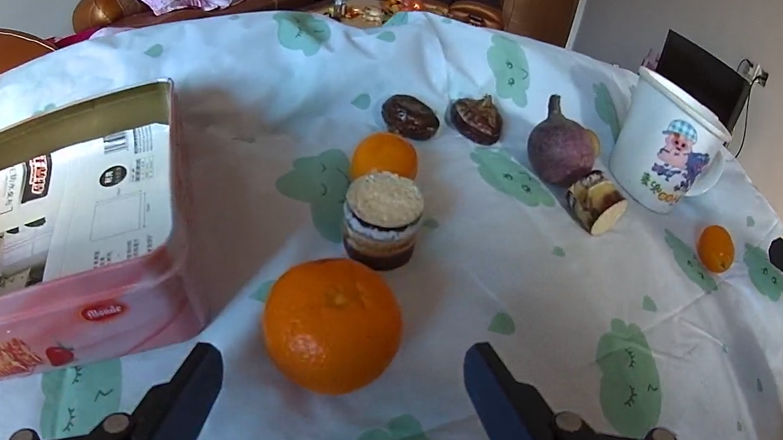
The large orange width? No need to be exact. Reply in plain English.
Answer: Roughly 45 millimetres.
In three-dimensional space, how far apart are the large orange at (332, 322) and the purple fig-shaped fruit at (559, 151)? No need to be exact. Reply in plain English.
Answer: 188 millimetres
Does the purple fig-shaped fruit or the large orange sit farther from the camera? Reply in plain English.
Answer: My answer is the purple fig-shaped fruit.
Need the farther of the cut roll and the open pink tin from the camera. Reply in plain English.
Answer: The cut roll, it's more distant.
